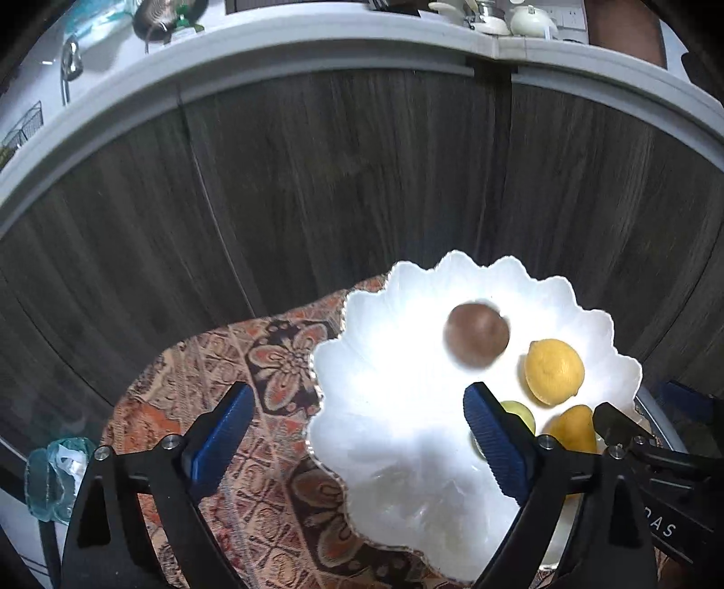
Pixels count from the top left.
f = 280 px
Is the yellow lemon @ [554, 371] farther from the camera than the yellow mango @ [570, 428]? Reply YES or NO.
YES
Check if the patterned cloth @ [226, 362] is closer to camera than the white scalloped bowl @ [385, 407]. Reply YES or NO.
NO
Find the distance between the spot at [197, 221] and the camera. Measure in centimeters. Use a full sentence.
From where the picture was taken, the spot at [197, 221] is about 28.7 centimeters away.
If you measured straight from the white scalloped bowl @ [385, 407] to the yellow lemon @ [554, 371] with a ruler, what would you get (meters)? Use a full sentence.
The white scalloped bowl @ [385, 407] and the yellow lemon @ [554, 371] sit about 0.144 meters from each other.
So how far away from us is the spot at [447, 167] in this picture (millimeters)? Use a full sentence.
The spot at [447, 167] is at a depth of 377 millimeters.
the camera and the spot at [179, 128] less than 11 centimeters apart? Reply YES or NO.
NO
